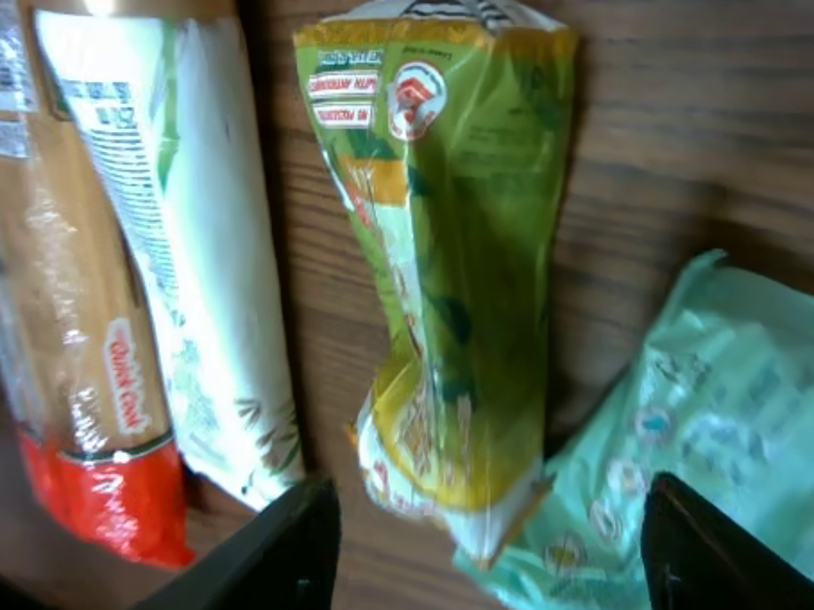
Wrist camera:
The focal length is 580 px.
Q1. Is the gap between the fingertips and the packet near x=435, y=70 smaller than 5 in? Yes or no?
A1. Yes

